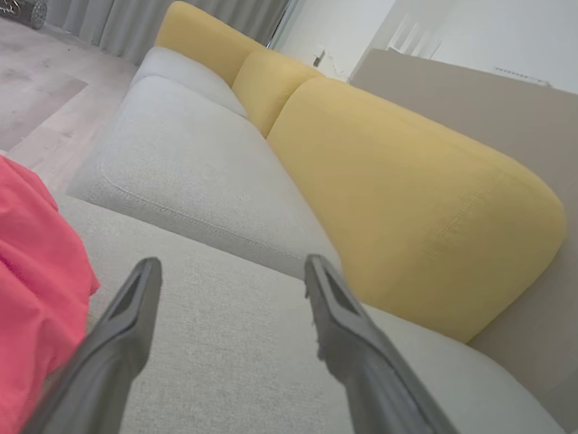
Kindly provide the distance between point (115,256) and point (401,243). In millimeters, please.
Roughly 575 millimeters
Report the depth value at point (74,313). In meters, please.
Roughly 0.216 meters
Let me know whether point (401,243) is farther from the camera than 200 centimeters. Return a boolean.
False
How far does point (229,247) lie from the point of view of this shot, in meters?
Roughly 0.639 meters
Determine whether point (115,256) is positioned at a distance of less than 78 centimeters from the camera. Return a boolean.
True
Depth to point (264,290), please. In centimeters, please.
Roughly 44.6 centimeters
